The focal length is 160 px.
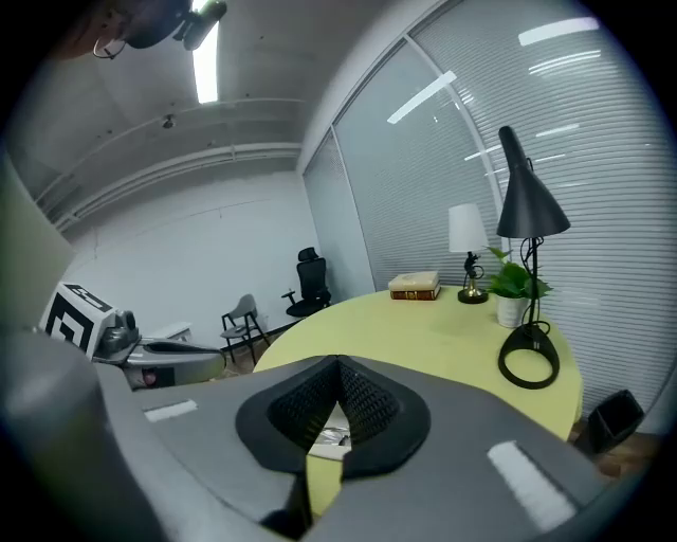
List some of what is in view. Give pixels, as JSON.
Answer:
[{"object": "case", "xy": [329, 436]}]

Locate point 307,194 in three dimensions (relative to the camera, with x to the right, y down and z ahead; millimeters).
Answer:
(-509, -1248, 2381)

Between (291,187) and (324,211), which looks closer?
(324,211)

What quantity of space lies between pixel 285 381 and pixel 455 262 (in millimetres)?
1026

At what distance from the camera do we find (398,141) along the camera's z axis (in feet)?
2.811

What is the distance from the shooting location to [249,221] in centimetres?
214.2

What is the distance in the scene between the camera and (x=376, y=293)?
0.959 metres

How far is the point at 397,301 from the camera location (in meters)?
0.763

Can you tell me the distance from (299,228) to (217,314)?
181.2 centimetres

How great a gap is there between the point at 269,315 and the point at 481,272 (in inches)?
98.10

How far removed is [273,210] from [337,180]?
1.217 meters

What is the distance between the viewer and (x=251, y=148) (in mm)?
1675

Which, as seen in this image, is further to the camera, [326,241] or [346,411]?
[326,241]

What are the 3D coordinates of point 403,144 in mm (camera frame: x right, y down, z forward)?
(420, -834, 838)

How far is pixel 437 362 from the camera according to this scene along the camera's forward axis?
31.7 cm

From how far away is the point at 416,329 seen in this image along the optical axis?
0.482 meters

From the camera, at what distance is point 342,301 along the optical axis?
7.711 feet

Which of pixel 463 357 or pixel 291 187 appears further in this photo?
pixel 291 187
